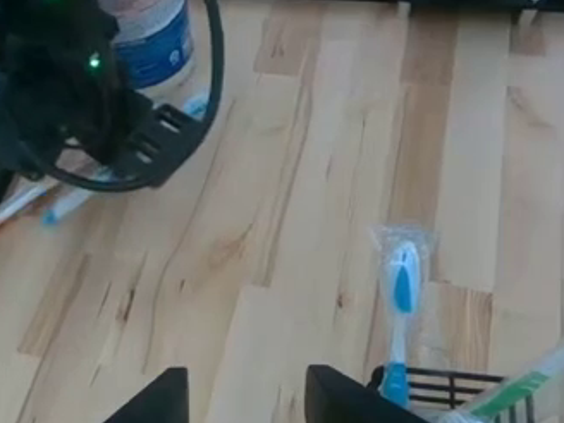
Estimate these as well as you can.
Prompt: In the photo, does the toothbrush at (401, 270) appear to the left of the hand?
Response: no

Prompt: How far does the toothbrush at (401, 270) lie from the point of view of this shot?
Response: about 0.222m

